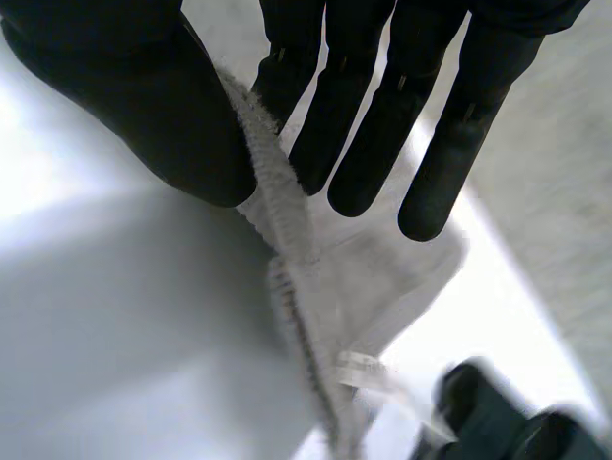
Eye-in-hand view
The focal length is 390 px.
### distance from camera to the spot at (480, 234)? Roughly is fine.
The camera is 51cm from the spot at (480, 234).

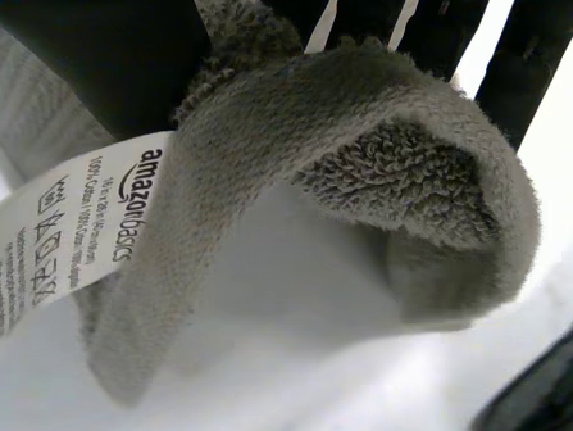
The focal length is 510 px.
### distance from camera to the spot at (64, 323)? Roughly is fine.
The camera is 19cm from the spot at (64, 323).

